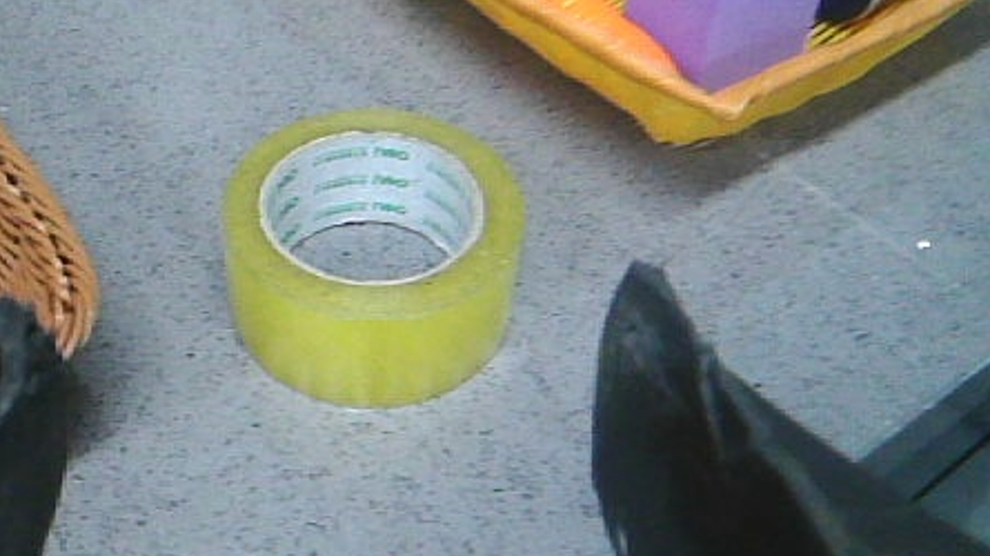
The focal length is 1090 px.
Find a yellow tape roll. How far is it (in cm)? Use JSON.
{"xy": [348, 341], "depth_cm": 36.5}
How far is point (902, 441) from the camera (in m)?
0.384
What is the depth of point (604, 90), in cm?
47.1
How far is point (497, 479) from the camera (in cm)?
36.6
